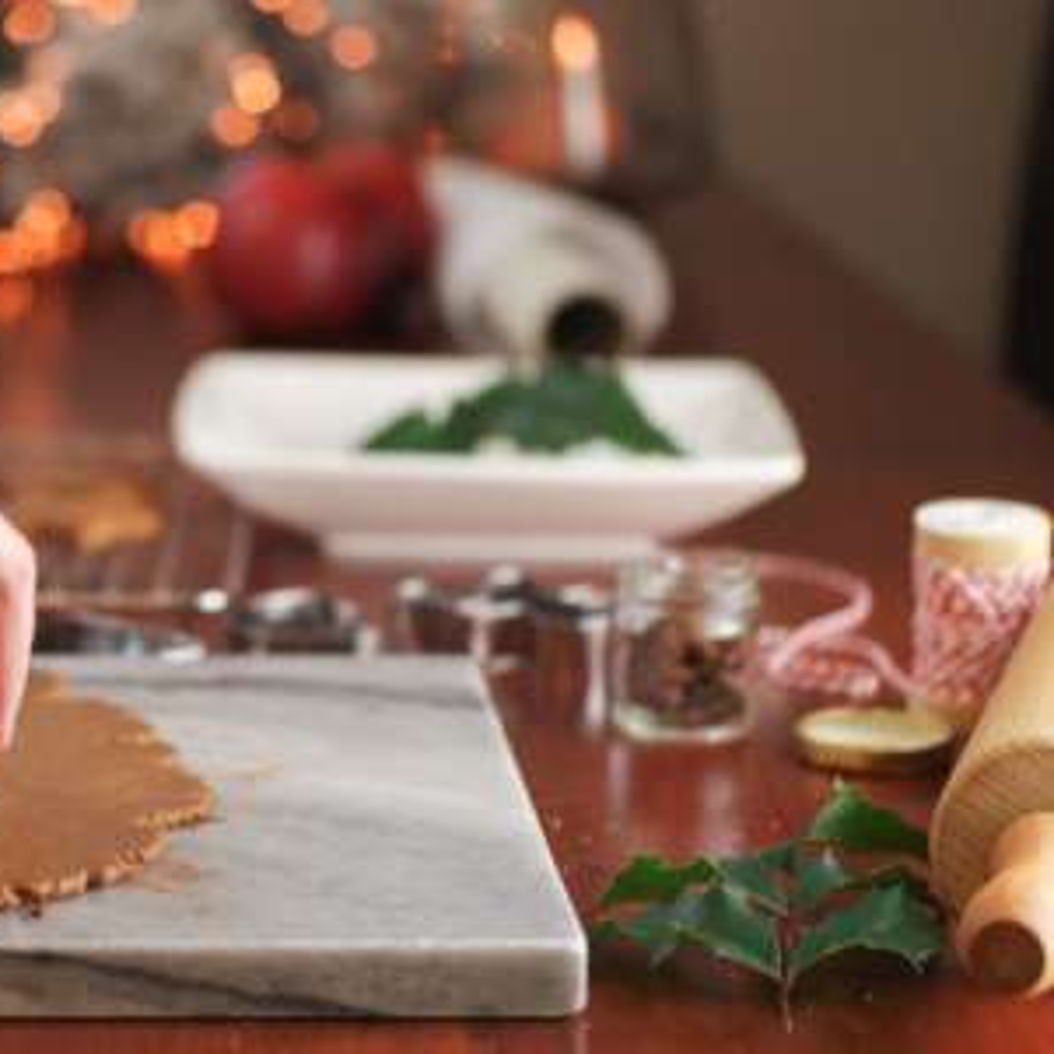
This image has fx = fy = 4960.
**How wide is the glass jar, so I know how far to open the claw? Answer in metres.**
Looks like 0.04 meters.

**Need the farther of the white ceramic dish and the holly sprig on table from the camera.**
The white ceramic dish lies farther out.

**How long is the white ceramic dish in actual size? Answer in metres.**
I make the white ceramic dish about 0.22 meters.

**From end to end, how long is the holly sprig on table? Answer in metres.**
0.09 meters.

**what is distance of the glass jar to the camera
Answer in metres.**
Somewhere near 1.48 meters.

